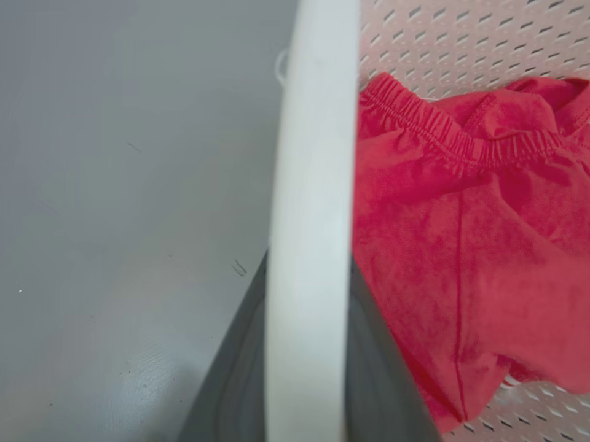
the point at (36, 117) vs the point at (485, 232) farther: point at (36, 117)
3D dist the point at (485, 232) to the point at (545, 351) (mm): 44
distance camera to the point at (560, 275) (mm): 100
range to the point at (545, 351) (mm): 99
estimated 3D distance, the point at (560, 275) to the point at (102, 113) (mm): 241
less depth (the point at (520, 286) vs the point at (102, 113)): point at (520, 286)
range to the point at (469, 97) (mm): 134
